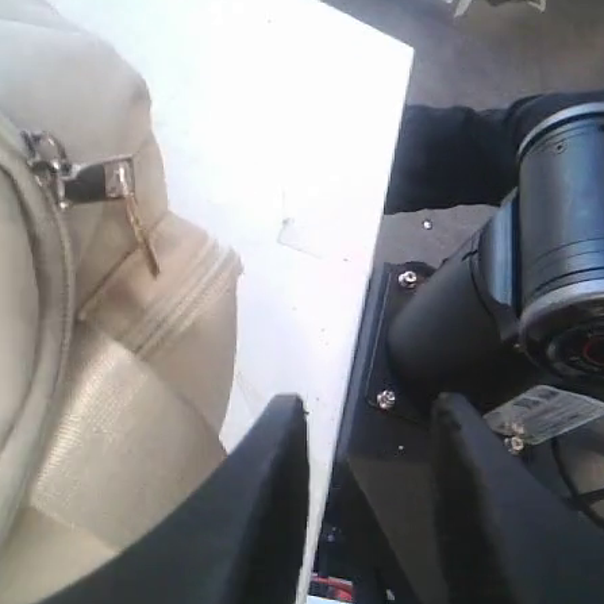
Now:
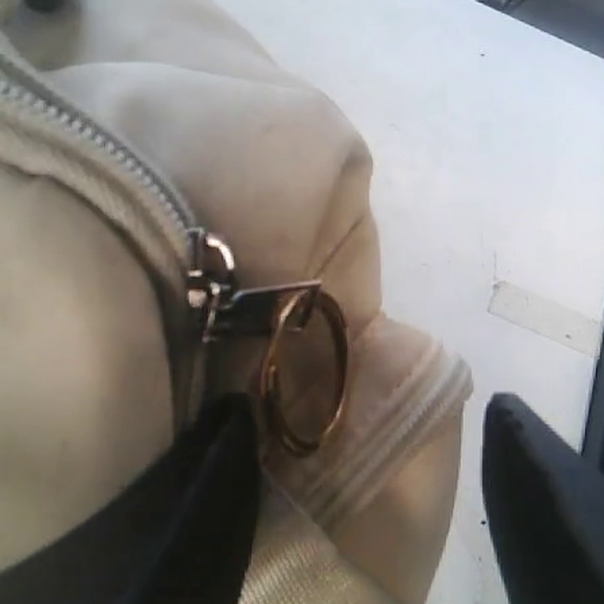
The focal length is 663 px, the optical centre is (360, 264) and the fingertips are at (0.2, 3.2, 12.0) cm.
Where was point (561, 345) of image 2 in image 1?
[339, 267]
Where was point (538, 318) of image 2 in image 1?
[321, 246]
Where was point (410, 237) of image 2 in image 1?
[206, 180]
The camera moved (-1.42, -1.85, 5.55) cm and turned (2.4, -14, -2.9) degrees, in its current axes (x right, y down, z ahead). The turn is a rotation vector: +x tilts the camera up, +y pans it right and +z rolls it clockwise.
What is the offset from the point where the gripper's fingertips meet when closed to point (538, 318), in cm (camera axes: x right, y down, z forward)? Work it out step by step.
Match in image 1: (321, 246)
Lens distortion: small
With the camera's turn undone = (321, 246) rotated by (-2.4, 14, 2.9) degrees = (485, 276)
Disparity in x = 485 − 538 = -53 px
Pixels from centre = 485 − 360 = 125 px
Depth = (focal length × move right − pixels from centre × move ahead) ÷ disparity = (663 × (-1.42) − 125 × 5.55) ÷ (-53) = (-941.46 − 693.75) ÷ (-53) = -1635.21 ÷ (-53) = 30.9 cm
Right of the camera = (x − centre x) × depth ÷ focal length = (538 − 360) × 30.9 ÷ 663 = 8.3 cm
Down from the camera = (y − centre y) × depth ÷ focal length = (318 − 264) × 30.9 ÷ 663 = 2.5 cm
From the fingertips = (right, down, depth) − fingertips = (8.3, 2.5, 30.9) − (0.2, 3.2, 12.0) = (8.1, -0.7, 18.9) cm
Would the fingertips close on that exact spot? no
